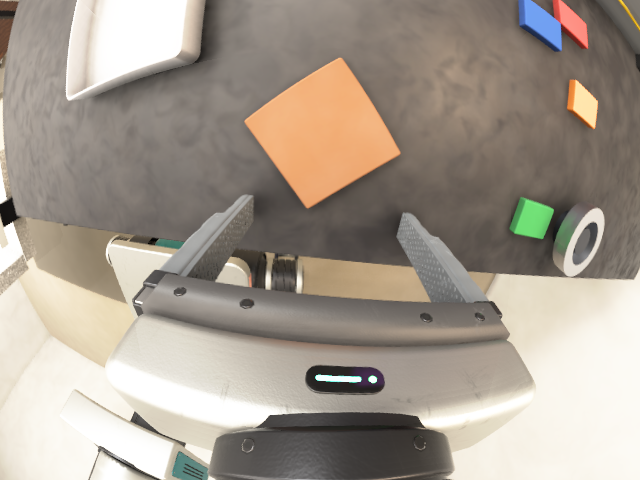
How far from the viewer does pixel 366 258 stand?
0.237 m

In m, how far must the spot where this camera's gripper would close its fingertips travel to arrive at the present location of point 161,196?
0.169

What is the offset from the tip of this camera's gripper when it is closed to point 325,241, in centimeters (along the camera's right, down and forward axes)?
(-0.1, 2.2, 2.2)

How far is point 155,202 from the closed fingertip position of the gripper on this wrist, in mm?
179

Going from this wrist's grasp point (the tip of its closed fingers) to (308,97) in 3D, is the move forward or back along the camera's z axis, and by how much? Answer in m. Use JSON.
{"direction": "back", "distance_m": 0.044}

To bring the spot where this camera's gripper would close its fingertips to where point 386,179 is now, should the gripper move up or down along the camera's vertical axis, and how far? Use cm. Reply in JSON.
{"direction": "up", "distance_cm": 3.1}

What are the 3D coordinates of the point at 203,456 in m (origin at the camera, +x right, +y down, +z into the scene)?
(-1.171, 2.176, 1.563)

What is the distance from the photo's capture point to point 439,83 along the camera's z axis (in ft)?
0.516

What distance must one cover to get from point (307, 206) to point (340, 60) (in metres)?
0.123

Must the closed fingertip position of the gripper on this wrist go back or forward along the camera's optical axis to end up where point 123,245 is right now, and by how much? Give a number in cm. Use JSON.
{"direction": "forward", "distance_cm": 19.3}

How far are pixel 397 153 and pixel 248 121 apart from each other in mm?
121

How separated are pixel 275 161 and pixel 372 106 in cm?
8.8

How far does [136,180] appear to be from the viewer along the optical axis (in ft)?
0.657

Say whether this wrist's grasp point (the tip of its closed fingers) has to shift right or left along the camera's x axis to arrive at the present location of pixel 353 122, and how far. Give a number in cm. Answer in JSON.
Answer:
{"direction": "right", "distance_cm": 1.9}

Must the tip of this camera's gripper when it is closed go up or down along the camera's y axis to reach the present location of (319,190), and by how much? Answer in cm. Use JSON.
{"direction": "up", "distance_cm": 2.0}

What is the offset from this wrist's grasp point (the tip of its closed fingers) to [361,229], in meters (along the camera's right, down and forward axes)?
(0.032, 0.011, 0.015)

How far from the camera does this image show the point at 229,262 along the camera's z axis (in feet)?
1.339

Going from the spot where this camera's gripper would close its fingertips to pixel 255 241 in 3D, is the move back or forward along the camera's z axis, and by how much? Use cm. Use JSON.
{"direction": "forward", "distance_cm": 2.3}

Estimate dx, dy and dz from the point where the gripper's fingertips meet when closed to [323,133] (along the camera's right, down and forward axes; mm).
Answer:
(-4, -62, -31)

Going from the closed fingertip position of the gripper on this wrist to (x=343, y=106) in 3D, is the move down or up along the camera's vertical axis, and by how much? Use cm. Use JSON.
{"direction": "up", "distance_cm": 8.1}
